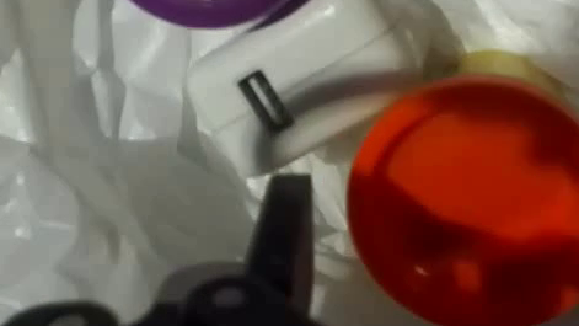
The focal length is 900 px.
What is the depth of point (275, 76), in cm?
17.8
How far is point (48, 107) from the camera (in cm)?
20.4
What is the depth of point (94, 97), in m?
0.218
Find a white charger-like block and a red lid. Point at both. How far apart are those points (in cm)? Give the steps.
White charger-like block: at (304, 79), depth ≈ 17.7 cm
Red lid: at (484, 198), depth ≈ 17.3 cm
Gap in the image plane ≈ 4.2 cm
Depth gap = 17.7 - 17.3 = 0.4 cm
Straight-line distance = √(gap in the image plane² + depth gap²) = √(4.2² + 0.4²) = 4.2 cm
